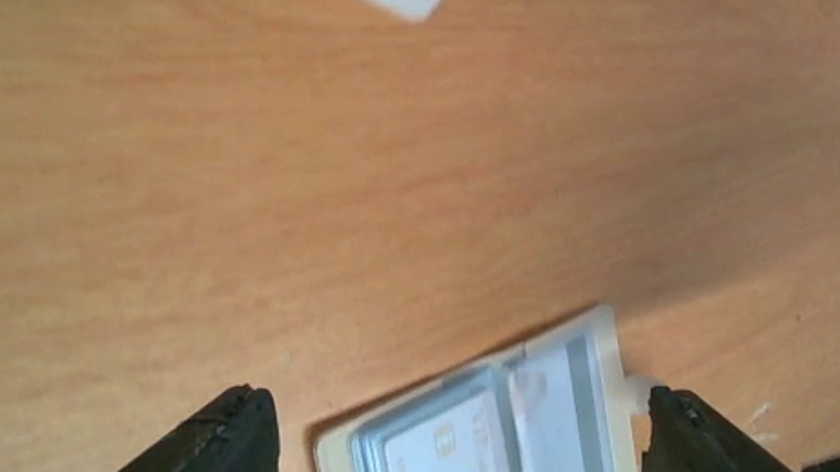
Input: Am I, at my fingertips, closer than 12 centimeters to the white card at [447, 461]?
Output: no
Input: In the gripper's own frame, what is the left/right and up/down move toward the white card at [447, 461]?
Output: left by 0.6 centimeters, down by 15.4 centimeters
